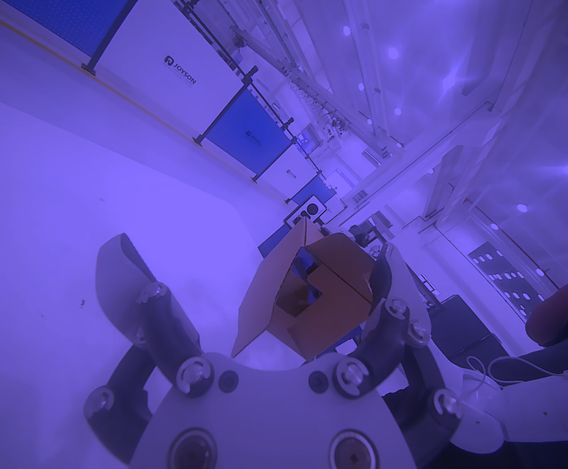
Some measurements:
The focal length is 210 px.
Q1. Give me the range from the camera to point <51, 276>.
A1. 0.24 m.

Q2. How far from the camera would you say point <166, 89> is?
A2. 2.58 m.

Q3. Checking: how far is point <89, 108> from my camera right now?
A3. 1.75 m.

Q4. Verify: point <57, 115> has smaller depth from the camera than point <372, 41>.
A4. Yes.

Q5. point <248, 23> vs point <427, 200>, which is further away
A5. Point <427, 200>.

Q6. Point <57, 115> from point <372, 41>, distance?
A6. 5.39 m.

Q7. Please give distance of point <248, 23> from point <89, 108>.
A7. 5.29 m.

